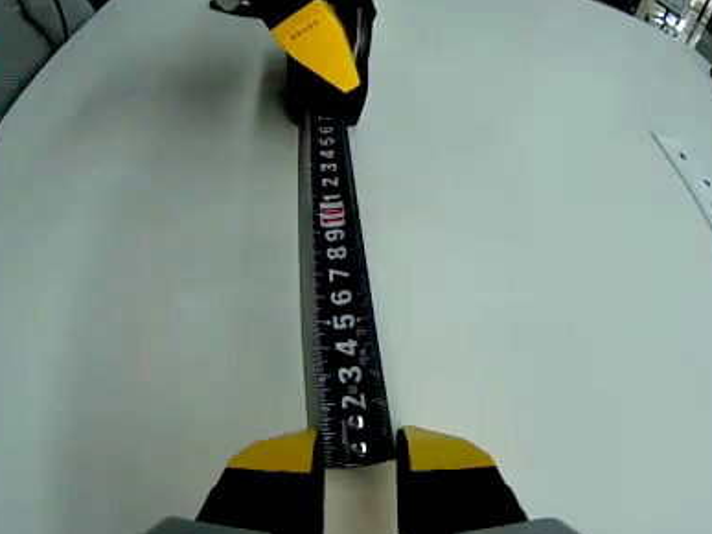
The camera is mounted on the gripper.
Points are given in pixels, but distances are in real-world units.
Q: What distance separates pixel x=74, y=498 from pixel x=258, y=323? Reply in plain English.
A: approx 113 millimeters
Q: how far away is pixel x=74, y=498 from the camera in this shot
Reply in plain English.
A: Roughly 104 millimeters.
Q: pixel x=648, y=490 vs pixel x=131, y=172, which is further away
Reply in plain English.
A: The farther one is pixel x=131, y=172.
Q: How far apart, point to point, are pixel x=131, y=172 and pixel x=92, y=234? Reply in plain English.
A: They're about 44 millimeters apart.
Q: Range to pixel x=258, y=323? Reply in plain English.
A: Roughly 153 millimeters from the viewpoint.
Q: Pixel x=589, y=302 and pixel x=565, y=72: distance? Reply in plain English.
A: Straight line: 254 millimeters.
